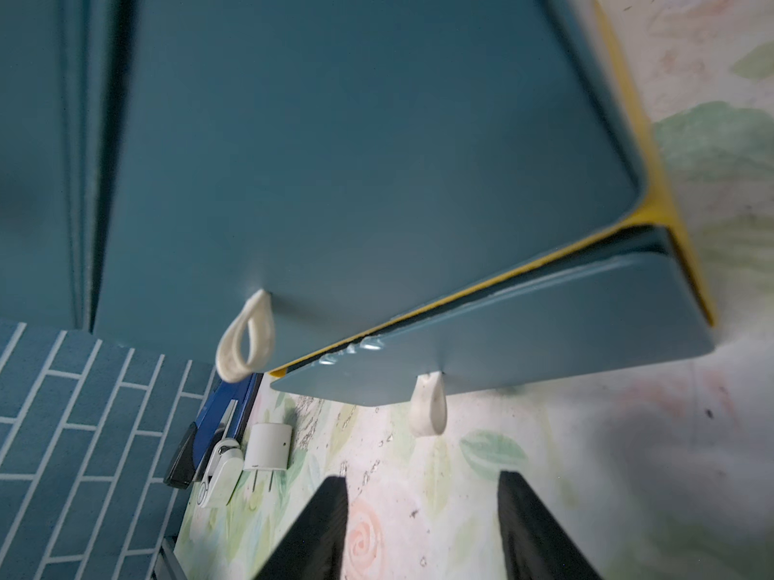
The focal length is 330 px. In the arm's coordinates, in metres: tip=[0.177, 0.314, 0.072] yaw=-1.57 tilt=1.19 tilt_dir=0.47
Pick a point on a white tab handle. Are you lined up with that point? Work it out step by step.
White tab handle: at (245, 336)
Spot straight below the gripper: (532, 488)
Offset right in the image ≈ -0.010 m
Offset up in the image ≈ 0.031 m
Image right, in the arm's axes = (cos(yaw), sin(yaw)) = (cos(-1.57), sin(-1.57)) = (0.001, -1.000)
Image up, in the arm's axes = (-sin(yaw), cos(yaw)) = (1.000, 0.001)
Move = offset right * image right + offset up * image up = -0.010 * (0.001, -1.000) + 0.031 * (1.000, 0.001) = (0.031, 0.010) m
Target = tip + move = (0.177, 0.314) + (0.031, 0.010) = (0.208, 0.324) m
Distance to move = sqrt(0.031^2 + 0.010^2) = 0.033 m
Lined up (within 0.02 m)? 0.033 >= 0.02, so no
